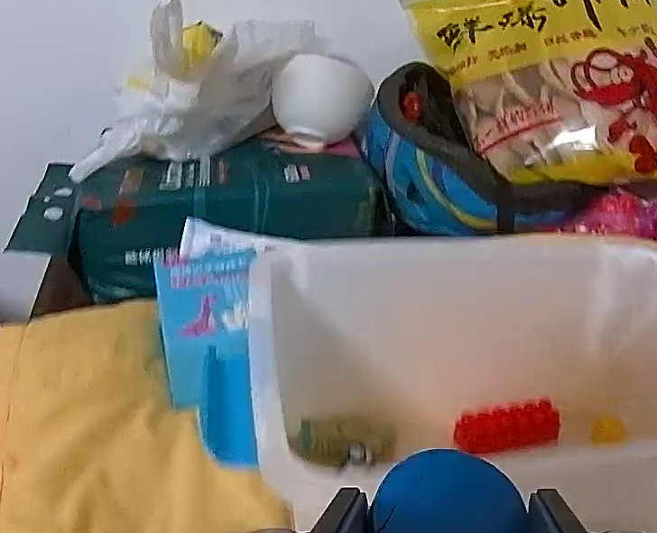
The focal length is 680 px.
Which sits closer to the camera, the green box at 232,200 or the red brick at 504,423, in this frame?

the red brick

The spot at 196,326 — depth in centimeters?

around 45.1 centimetres

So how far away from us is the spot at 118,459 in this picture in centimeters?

around 41.4 centimetres

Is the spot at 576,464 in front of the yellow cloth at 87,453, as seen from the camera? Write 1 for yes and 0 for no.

1

